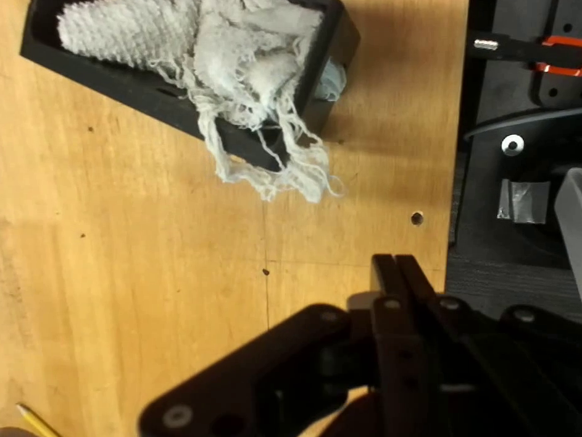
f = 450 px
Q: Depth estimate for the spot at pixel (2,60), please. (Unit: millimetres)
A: Roughly 370 mm.
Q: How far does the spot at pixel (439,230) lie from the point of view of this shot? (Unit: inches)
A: The depth is 13.2 in.
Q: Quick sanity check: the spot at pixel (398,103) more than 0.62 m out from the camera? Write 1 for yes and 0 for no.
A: 0
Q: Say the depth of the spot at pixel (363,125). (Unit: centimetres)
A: Looks like 32.6 cm.
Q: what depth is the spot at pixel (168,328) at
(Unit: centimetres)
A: 41.1 cm, roughly.
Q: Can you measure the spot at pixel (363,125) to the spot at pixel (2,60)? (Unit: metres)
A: They're about 0.288 m apart.
